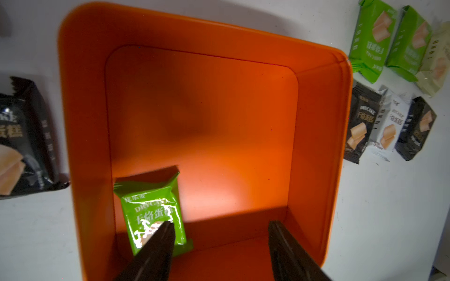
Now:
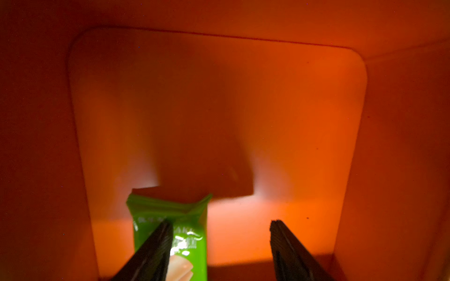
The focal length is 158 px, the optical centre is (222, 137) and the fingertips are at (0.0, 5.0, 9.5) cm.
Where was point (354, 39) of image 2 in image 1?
[288, 61]
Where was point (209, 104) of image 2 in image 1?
[200, 99]
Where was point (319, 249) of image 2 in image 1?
[278, 203]
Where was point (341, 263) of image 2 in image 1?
[294, 214]
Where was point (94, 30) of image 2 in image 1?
[125, 48]
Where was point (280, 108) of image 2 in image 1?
[246, 102]
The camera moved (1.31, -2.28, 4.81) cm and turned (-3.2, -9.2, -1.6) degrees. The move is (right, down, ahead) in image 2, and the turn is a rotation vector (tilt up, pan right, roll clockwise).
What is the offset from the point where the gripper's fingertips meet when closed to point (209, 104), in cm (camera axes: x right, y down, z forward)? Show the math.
Match in image 1: (200, 99)
Lens distortion: small
With the camera's turn undone = (200, 99) rotated by (3.2, 9.2, 1.6) degrees = (227, 90)
Shift in x = 227 − 209 = 18 px
Pixels from centre = 227 − 222 = 5 px
Depth = (focal length × move right − pixels from centre × move ahead) / shift = (158 × 1.31 − 5 × 4.81) / 18 = (206.98 − 24.05) / 18 = 182.93 / 18 = 10.2 cm
Right of the camera = (x − centre x) × depth / focal length = (209 − 222) × 10.2 / 158 = -0.8 cm
Down from the camera = (y − centre y) × depth / focal length = (104 − 137) × 10.2 / 158 = -2.1 cm
Offset = (right, down, depth) − fingertips = (-0.8, -2.1, 10.2) − (0.0, 5.0, 9.5) = (-0.8, -7.1, 0.7) cm
Between the fingers? no
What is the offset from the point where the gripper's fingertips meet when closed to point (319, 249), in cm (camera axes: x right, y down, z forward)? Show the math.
Match in image 1: (278, 203)
Lens distortion: small
With the camera's turn undone = (278, 203) rotated by (3.2, 9.2, 1.6) degrees = (305, 199)
Shift in y = 199 − 249 = -50 px
Pixels from centre = 199 − 137 = 62 px
Depth = (focal length × move down − pixels from centre × move ahead) / shift = (158 × (-2.28) − 62 × 4.81) / (-50) = (-360.24 − 298.22) / (-50) = -658.46 / (-50) = 13.2 cm
Right of the camera ≈ 8.1 cm
Down from the camera ≈ 8.8 cm
Offset = (right, down, depth) − fingertips = (8.1, 8.8, 13.2) − (0.0, 5.0, 9.5) = (8.1, 3.8, 3.7) cm
Between the fingers? no
